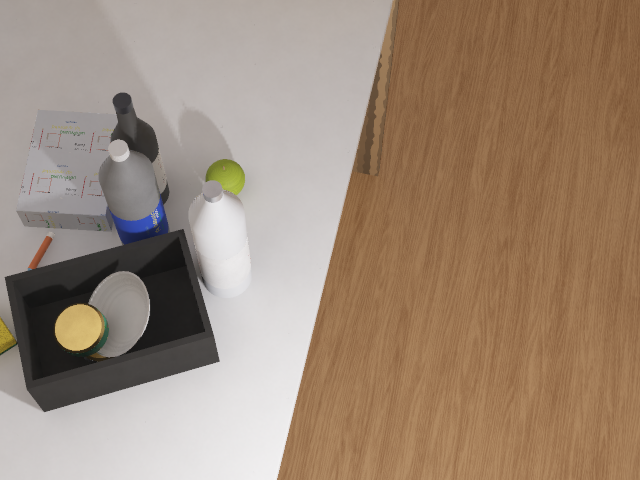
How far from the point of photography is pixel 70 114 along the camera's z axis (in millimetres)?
1923

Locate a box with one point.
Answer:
(66, 172)

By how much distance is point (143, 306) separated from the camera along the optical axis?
5.676ft

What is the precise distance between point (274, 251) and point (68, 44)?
2.006ft

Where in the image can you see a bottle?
[132,194]

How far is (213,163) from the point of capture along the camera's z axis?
1.888 meters

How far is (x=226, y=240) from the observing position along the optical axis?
163.5 cm

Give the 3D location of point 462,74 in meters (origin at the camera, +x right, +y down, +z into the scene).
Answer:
(0.401, -0.466, 2.960)

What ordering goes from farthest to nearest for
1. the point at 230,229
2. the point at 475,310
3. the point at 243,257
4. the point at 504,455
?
the point at 475,310 > the point at 504,455 > the point at 243,257 > the point at 230,229

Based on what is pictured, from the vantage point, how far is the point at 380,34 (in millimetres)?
2085

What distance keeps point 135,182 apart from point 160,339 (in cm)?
30.0

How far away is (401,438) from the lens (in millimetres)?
2495

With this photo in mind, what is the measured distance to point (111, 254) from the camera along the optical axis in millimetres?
1734

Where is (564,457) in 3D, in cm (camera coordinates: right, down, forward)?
(57.6, 51.2, 247.8)

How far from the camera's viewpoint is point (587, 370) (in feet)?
8.444

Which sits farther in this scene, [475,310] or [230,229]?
[475,310]

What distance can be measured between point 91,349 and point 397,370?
1043mm

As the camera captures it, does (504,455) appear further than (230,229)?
Yes

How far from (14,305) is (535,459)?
133.4 cm
